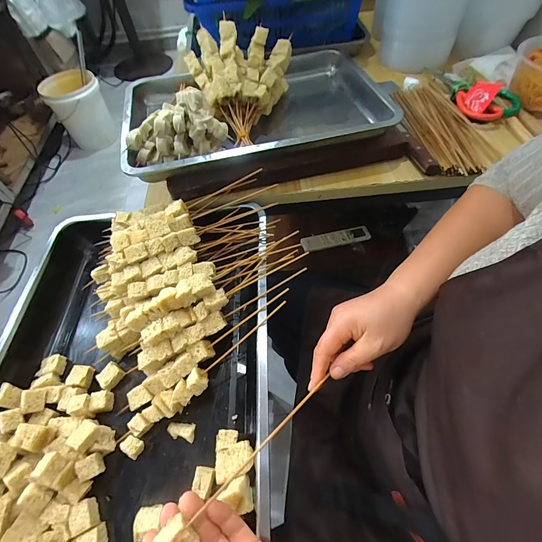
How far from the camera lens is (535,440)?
18.0 centimetres

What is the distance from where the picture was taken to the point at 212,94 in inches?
21.84

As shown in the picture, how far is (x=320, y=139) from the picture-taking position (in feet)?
1.69

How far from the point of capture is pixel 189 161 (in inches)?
19.09

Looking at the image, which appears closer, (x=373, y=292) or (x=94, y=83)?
(x=373, y=292)

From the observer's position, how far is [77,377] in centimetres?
43.3

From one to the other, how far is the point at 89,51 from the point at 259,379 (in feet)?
8.98

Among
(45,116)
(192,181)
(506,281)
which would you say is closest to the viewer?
(506,281)

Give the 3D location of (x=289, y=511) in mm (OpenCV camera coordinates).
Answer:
(29, 375, 475)

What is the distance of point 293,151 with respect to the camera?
1.712 feet

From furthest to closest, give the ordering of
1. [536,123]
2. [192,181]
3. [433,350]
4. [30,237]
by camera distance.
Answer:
[30,237]
[536,123]
[192,181]
[433,350]

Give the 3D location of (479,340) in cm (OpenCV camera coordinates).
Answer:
(16.2, 5.4, 23.6)

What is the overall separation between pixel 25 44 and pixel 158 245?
1.95 m

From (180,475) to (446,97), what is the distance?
0.89 meters

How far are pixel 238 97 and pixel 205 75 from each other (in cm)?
7.5

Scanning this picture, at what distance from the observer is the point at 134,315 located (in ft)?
1.38

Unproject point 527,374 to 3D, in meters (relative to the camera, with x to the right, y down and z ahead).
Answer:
(0.165, 0.066, 0.196)

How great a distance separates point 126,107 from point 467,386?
27.38 inches

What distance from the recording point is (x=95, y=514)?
35.6cm

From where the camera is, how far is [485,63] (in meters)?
0.71

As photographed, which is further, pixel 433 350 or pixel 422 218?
pixel 422 218

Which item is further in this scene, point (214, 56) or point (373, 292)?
point (214, 56)

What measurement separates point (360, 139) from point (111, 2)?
2.50 metres
